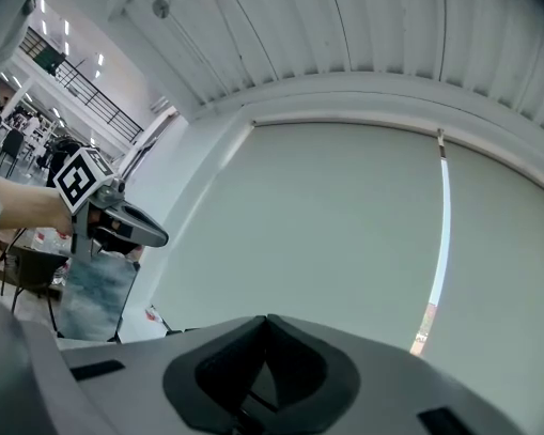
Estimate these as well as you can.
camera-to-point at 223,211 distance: 126.2 centimetres
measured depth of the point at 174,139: 215.8 centimetres
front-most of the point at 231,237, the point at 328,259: the point at 328,259
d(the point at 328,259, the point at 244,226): 60.0 centimetres
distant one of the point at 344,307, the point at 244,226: the point at 244,226
